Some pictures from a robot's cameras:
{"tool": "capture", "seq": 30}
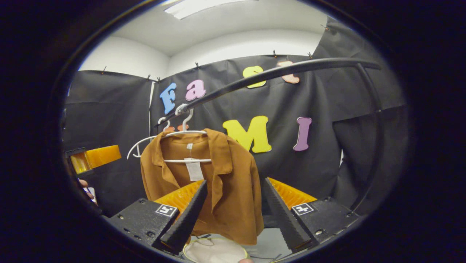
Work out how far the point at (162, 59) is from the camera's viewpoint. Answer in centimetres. 131.7
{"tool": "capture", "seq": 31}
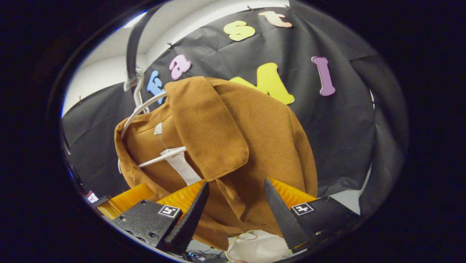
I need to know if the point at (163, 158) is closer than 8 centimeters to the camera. no
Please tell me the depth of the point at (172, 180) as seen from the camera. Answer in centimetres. 16.7
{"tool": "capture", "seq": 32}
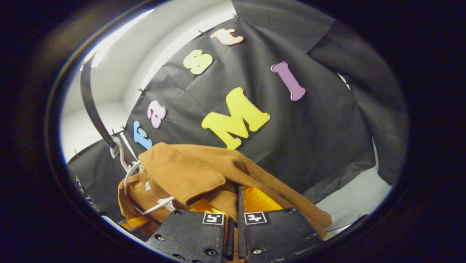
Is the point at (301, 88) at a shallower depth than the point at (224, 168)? no
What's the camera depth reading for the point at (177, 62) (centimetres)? 65.5
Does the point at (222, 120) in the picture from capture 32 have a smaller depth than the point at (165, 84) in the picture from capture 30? yes
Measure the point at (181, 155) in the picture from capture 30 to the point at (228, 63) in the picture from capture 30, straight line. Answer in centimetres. 100.5
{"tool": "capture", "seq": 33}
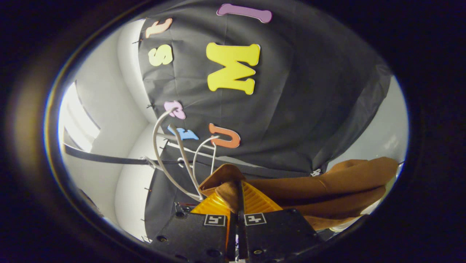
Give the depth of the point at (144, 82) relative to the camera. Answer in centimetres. 69.0
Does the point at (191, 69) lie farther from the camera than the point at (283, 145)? no
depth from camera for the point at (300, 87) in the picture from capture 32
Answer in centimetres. 58.2
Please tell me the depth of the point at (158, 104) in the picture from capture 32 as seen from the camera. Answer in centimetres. 70.9
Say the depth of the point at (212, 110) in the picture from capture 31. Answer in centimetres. 12.3
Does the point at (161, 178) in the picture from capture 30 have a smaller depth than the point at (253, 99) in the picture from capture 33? yes
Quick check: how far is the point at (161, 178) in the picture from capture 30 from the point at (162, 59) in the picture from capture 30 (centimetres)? 216.8
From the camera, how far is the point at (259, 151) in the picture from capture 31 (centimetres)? 13.7
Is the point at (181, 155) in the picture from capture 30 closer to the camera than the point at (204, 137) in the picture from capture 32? yes
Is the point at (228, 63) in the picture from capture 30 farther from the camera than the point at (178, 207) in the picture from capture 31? yes
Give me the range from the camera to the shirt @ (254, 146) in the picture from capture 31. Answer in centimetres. 13.6
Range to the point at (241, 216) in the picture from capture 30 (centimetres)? 27.7
